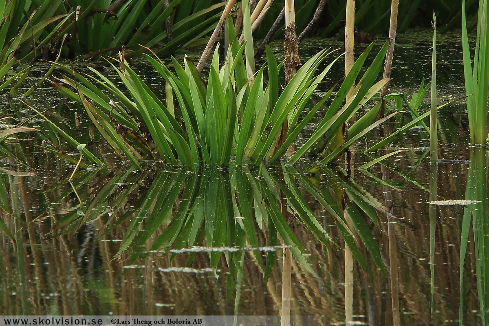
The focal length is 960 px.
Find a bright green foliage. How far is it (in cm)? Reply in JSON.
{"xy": [223, 109], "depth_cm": 149.9}
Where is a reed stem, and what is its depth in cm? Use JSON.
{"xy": [433, 102], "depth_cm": 155.7}
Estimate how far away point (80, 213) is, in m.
1.350
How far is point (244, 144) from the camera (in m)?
1.543
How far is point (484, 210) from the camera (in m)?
1.347
